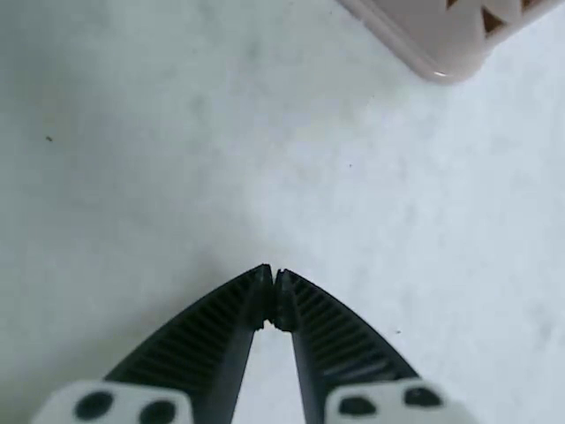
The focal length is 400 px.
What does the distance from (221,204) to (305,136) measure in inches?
1.73

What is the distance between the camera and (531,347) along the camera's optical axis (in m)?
0.184

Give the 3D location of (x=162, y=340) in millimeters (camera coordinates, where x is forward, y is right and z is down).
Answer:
(96, -31, 31)

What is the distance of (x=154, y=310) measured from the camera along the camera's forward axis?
144 millimetres

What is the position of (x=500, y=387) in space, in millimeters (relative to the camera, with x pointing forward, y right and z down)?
(179, 94, 79)

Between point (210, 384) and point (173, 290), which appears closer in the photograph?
point (210, 384)

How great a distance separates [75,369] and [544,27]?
0.246 m

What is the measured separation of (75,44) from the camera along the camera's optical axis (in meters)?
0.142

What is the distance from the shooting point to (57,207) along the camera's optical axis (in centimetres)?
13.8

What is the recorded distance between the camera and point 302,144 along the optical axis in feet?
0.527

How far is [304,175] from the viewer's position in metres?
0.160

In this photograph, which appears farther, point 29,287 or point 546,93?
point 546,93

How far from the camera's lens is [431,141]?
0.174 m

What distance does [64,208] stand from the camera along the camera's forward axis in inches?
5.46

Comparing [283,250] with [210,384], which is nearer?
[210,384]

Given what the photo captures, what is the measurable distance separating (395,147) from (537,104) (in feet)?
0.251

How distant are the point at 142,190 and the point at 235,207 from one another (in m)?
0.034
